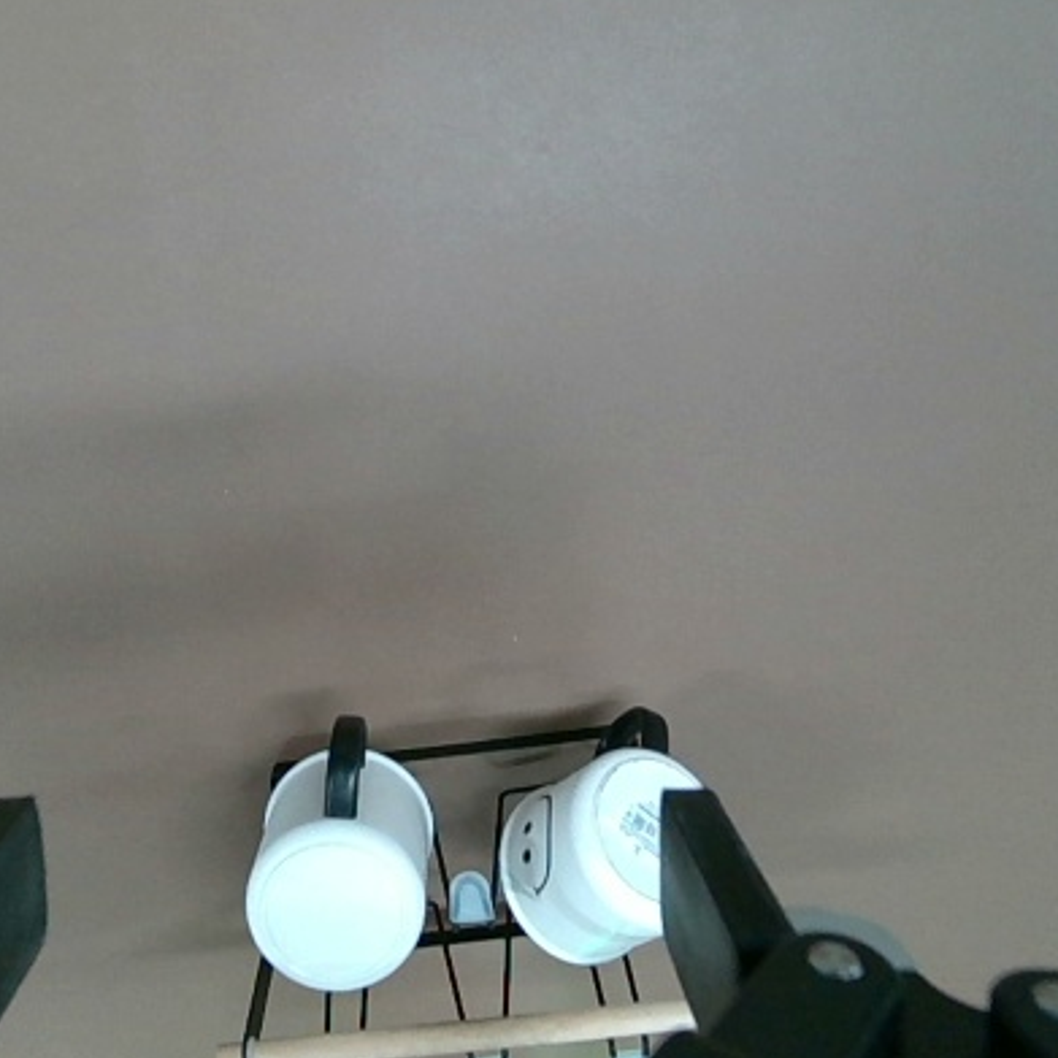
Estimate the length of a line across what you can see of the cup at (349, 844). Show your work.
True span ≈ 11.9 cm
Opposite edges: (316, 989), (371, 754)
Span in the image = sqrt((371 - 316)^2 + (989 - 754)^2) = 241 px
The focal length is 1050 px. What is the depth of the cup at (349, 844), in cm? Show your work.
Depth = focal length * true span / span in the image = 1050 * 11.9 / 241 = 51.8 cm
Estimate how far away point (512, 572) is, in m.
0.625
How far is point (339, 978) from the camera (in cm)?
51.0
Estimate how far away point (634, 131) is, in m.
0.577
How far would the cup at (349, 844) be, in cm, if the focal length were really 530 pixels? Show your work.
Depth = focal length * true span / span in the image = 530 * 11.9 / 241 = 26.2 cm
